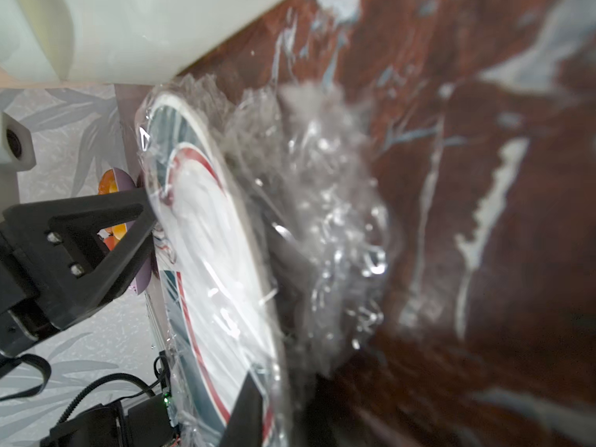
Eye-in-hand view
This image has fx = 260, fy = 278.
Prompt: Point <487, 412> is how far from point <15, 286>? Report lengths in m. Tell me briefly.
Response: Around 0.190m, point to point.

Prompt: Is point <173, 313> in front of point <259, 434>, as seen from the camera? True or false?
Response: False.

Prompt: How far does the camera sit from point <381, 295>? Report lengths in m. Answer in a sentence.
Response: That's 0.062m.

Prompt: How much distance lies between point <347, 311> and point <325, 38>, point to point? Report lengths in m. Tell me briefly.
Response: ~0.062m

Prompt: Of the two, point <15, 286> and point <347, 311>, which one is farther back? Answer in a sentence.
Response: It's point <15, 286>.

